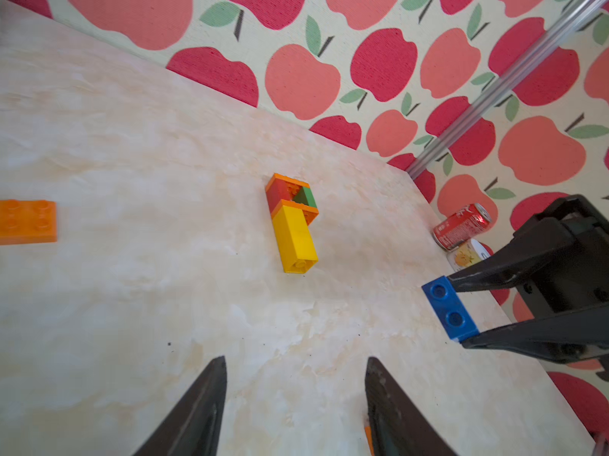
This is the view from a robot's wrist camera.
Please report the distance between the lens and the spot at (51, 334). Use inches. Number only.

6.6

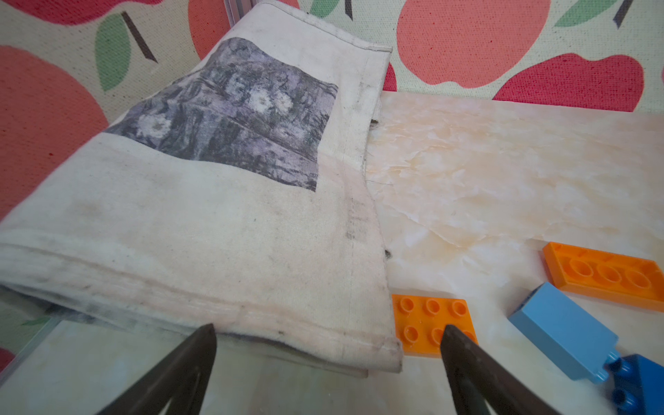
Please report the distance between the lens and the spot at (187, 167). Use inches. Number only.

6.4

